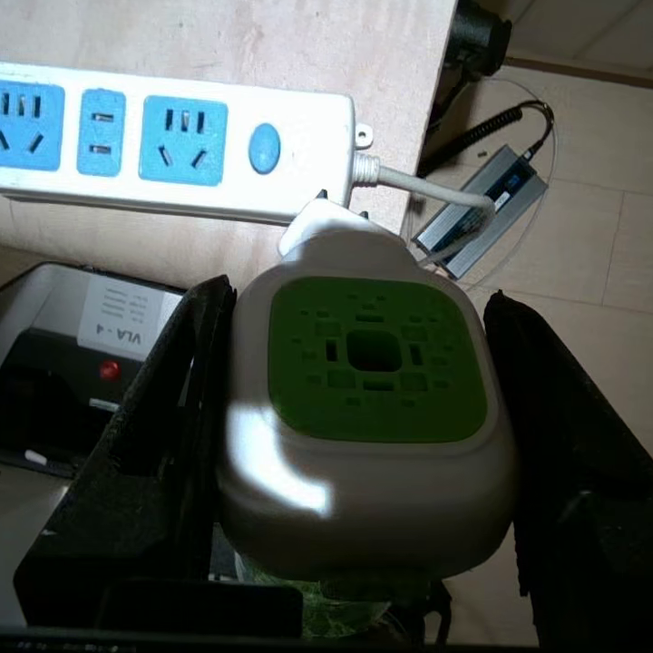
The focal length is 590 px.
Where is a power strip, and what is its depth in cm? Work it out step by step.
Location: (58, 134)
Opposite edges: (147, 208), (159, 78)
Apparent size = √((159 − 147)² + (208 − 78)²) = 131 px
True size ≈ 5.1 cm
Distance from the camera = focal length × true size ÷ apparent size = 590 × 5.1 ÷ 131 = 23.0 cm
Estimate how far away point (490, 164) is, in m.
0.978
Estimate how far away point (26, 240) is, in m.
0.287
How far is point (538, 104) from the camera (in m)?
0.987
